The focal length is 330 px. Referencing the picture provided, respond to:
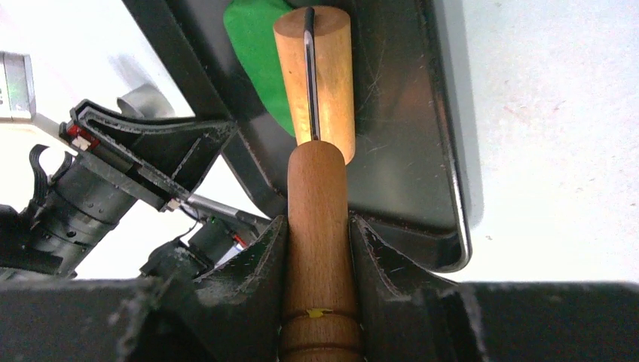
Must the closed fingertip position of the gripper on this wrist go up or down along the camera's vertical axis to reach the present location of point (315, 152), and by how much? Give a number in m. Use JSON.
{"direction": "up", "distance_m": 0.031}

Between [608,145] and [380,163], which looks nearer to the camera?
[608,145]

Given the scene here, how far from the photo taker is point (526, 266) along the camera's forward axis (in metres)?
0.223

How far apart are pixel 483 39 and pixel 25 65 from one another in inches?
10.82

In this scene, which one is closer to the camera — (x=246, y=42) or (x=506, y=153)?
(x=506, y=153)

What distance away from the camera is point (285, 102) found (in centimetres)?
24.7

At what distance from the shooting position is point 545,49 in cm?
13.4

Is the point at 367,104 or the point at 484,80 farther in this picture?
the point at 367,104

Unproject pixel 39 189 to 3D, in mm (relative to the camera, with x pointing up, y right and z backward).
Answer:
(-6, -215, -244)

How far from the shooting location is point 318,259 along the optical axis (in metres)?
0.112

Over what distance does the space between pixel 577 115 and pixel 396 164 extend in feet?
0.355

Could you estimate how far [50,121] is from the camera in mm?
226

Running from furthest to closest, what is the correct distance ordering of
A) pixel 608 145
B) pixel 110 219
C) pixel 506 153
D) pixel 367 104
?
pixel 110 219
pixel 367 104
pixel 506 153
pixel 608 145

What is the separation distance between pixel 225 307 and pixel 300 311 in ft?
0.159

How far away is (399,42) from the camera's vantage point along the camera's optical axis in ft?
0.556

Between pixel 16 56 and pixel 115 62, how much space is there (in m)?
0.210

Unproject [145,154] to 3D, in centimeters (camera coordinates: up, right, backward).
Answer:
(2.2, -14.1, -25.8)

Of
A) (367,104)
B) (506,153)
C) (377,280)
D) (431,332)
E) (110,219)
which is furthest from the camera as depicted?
(110,219)

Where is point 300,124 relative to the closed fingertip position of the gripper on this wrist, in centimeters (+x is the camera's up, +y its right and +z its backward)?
(5.2, -1.3, -4.6)

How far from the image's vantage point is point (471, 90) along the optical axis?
0.540 ft

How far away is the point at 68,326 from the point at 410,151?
20.5 centimetres

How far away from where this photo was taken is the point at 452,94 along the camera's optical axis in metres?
0.171

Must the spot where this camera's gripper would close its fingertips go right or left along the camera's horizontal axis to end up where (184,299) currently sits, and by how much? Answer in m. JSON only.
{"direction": "left", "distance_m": 0.017}

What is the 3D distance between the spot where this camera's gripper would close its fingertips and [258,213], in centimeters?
31.7

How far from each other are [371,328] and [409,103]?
5.43 inches

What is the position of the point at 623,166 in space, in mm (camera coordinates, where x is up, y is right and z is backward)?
(7, 137, -146)

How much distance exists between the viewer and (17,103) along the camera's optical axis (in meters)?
0.208
